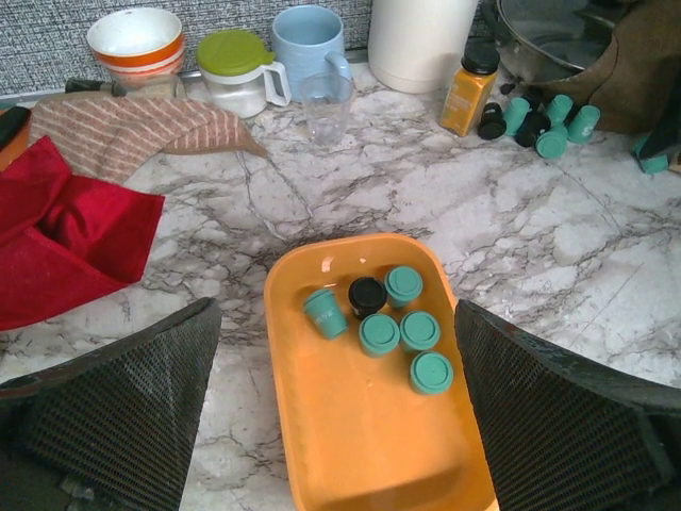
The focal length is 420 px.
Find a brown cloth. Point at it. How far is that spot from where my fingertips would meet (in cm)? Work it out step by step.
Where the fingertips would meet: pixel (322, 307), depth ≈ 15.0 cm
Brown cloth: pixel (104, 137), depth ≈ 47.7 cm
Ahead = object depth - fingertip depth = 47.7 - 15.0 = 32.7 cm
Right of the fingertips ≈ -26.6 cm
Down from the fingertips ≈ -15.6 cm
Distance = sqrt(ahead^2 + right^2 + down^2) = sqrt(32.7^2 + (-26.6)^2 + (-15.6)^2) = 44.9 cm
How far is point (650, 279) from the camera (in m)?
0.460
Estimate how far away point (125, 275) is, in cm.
43.1
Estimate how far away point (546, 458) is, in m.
0.083
